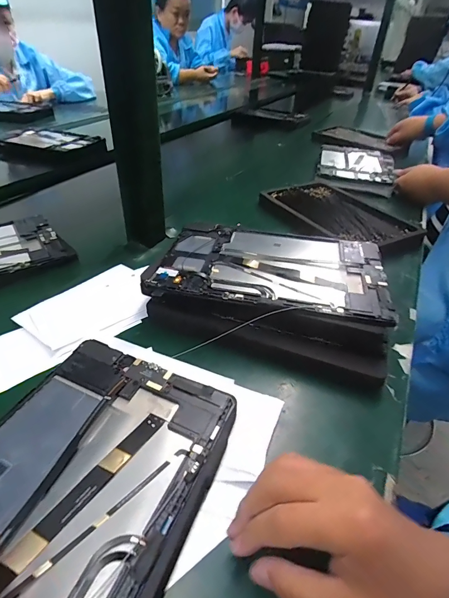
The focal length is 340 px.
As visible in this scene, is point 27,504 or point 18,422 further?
point 18,422

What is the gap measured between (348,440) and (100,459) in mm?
191

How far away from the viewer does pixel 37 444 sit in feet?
0.785

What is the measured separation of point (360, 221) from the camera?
562 millimetres

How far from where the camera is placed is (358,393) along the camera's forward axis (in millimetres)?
304

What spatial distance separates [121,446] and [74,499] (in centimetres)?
4.1

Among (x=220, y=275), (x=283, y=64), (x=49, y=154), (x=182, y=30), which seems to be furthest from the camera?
(x=283, y=64)

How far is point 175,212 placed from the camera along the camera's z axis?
7.878ft

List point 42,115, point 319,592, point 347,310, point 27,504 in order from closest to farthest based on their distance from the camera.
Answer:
point 319,592
point 27,504
point 347,310
point 42,115

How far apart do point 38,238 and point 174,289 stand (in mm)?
276

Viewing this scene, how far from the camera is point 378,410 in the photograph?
29.9 cm

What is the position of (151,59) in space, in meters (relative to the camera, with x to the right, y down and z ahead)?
(-0.079, -0.259, 0.368)

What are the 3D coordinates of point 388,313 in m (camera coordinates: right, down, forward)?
(0.150, 0.013, 0.313)

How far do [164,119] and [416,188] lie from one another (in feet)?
4.234

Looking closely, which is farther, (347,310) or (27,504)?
(347,310)

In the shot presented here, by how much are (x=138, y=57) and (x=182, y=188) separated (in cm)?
200.9

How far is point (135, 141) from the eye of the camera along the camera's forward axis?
403mm

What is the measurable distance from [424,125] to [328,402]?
2.810 ft

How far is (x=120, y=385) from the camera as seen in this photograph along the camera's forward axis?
0.907ft

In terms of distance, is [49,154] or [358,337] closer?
[358,337]

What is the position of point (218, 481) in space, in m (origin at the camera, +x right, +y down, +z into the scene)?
(-0.005, 0.132, 0.247)

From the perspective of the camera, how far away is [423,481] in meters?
0.990

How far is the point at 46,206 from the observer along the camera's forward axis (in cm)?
60.3
